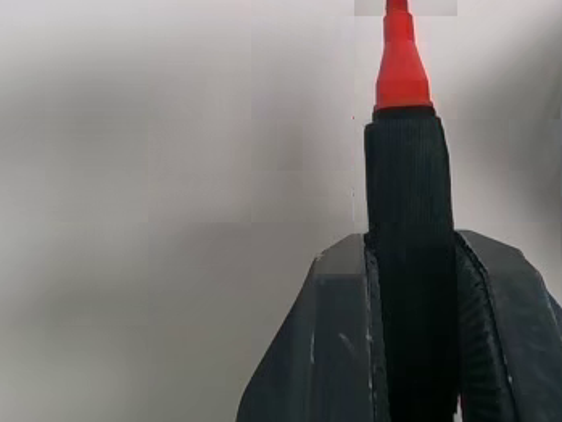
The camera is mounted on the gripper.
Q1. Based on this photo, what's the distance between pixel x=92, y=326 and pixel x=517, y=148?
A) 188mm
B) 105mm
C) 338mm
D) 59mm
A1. B

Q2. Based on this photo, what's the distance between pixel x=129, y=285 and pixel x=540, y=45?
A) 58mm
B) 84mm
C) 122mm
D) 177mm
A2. C

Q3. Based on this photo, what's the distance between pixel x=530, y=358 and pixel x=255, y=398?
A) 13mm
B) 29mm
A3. B

